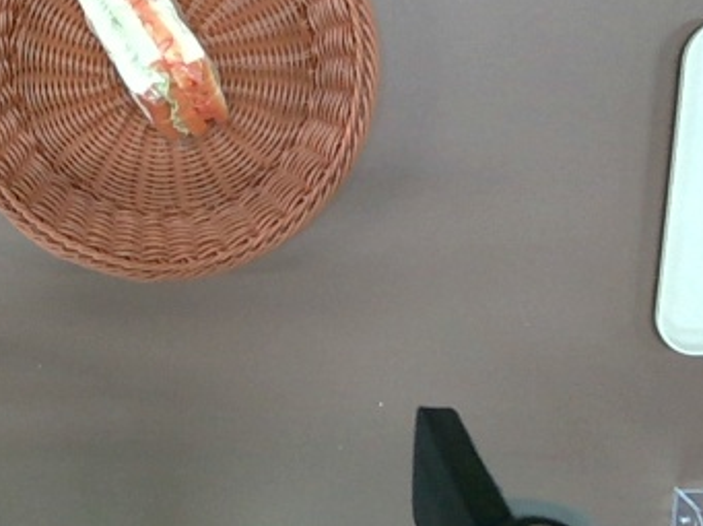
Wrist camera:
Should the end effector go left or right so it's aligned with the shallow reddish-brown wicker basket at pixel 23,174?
left
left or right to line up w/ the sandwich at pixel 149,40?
left
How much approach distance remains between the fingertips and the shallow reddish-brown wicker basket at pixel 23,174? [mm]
around 408 mm
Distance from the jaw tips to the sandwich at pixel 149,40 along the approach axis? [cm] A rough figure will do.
around 32 cm
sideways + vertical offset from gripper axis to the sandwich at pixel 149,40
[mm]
42 mm to the left / 72 mm up
